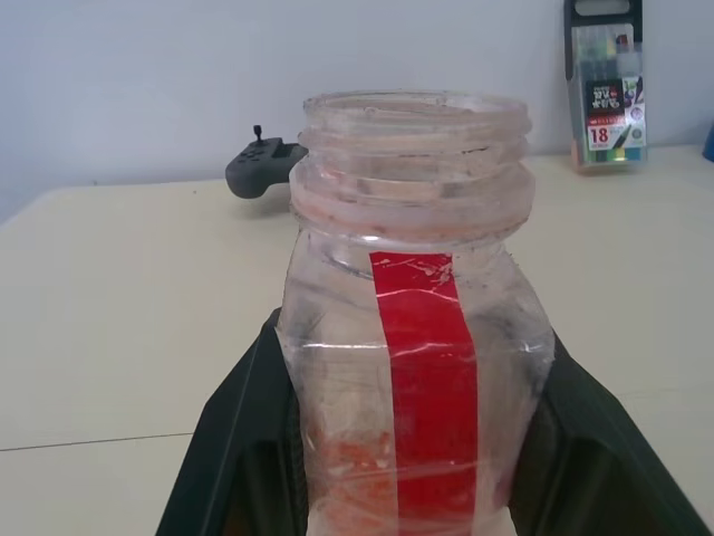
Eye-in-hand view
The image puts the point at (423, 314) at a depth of 2.5 inches.
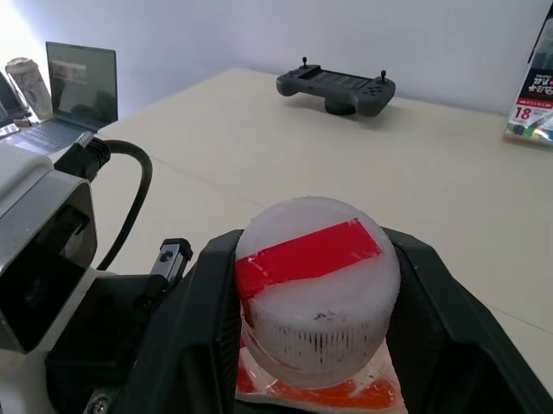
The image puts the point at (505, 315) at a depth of 11.2 inches.
